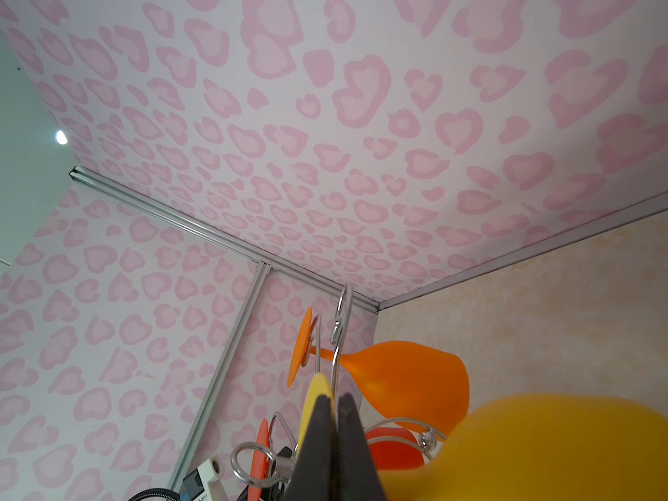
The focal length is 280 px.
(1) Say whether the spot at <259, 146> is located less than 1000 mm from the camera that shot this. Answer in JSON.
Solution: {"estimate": true}
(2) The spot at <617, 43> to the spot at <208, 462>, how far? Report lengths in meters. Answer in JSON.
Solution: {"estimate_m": 0.673}
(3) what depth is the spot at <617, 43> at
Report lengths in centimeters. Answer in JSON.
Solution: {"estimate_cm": 25.7}
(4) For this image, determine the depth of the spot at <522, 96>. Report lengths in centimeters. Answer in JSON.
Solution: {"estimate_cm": 31.5}
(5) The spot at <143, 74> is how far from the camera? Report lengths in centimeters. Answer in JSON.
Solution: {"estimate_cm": 45.9}
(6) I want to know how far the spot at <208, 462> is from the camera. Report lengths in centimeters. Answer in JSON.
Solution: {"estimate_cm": 42.0}
